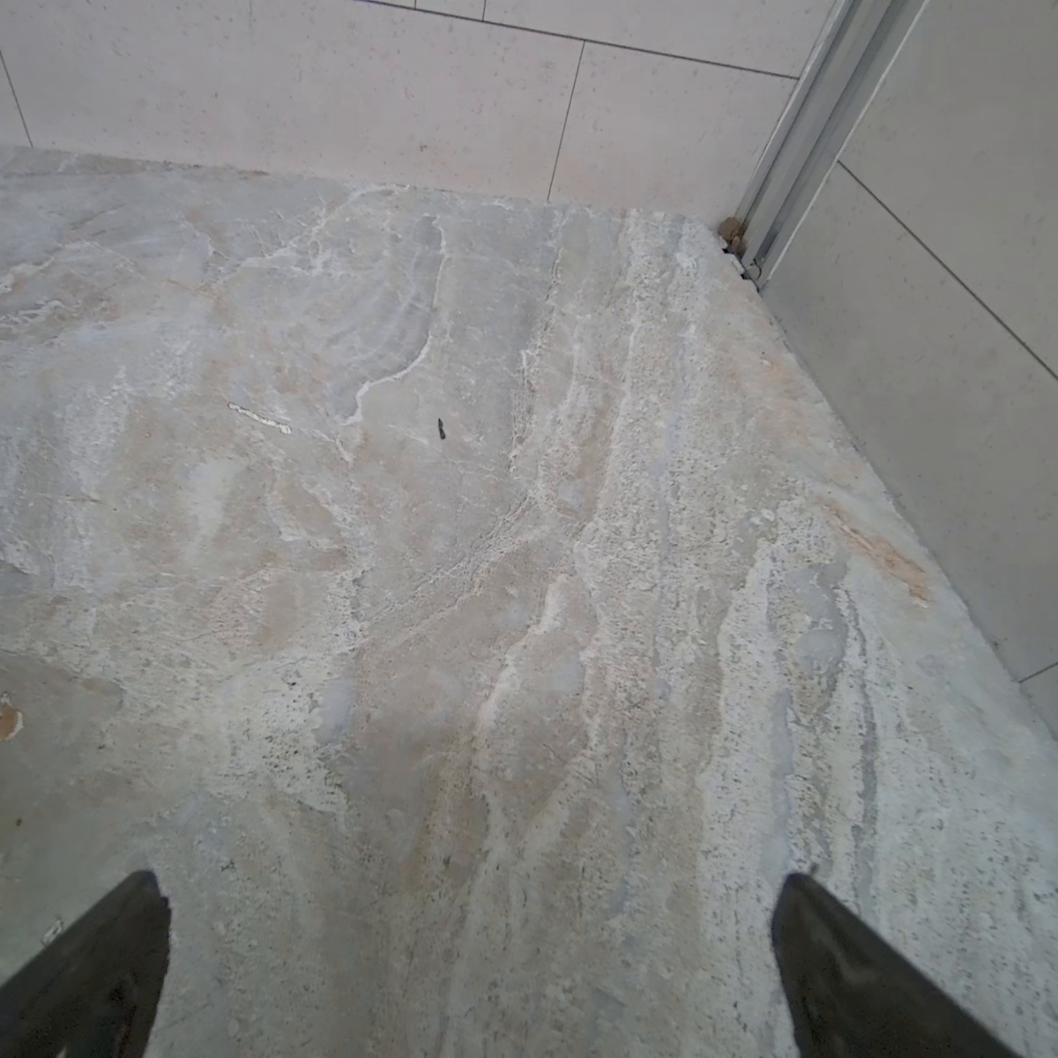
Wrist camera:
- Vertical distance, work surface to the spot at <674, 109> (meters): 0.047
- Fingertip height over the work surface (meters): 0.066
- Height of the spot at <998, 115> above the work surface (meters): 0.100
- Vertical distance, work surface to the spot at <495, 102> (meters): 0.037
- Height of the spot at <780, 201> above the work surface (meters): 0.016
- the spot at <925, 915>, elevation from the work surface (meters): 0.000
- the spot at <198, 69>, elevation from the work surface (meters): 0.032
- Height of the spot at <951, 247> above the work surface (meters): 0.054
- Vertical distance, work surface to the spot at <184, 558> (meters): 0.000
